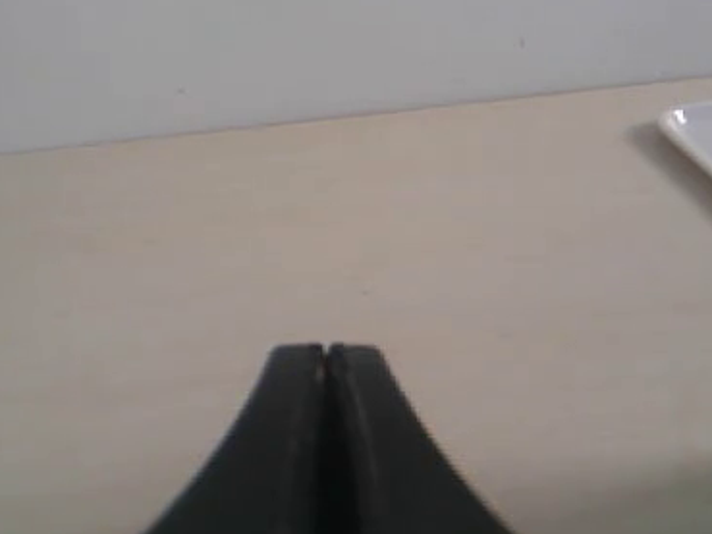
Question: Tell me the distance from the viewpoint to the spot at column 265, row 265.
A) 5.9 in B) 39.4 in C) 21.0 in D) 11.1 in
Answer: C

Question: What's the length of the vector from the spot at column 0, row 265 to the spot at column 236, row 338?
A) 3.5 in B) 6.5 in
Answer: B

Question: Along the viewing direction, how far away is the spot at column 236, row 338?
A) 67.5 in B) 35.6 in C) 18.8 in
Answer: C

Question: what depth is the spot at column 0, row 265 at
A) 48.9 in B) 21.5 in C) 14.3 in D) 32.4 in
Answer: B

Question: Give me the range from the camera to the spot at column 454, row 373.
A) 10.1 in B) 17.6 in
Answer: B

